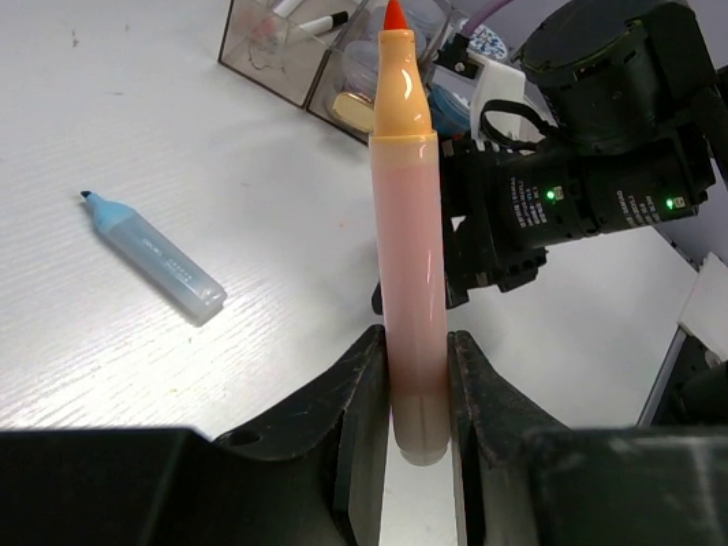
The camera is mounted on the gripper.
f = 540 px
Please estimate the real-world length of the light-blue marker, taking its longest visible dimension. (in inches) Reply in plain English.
Best guess, 4.1 inches.

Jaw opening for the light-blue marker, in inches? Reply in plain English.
Looks like 0.9 inches.

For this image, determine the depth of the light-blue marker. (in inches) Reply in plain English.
The light-blue marker sits about 12.2 inches away.

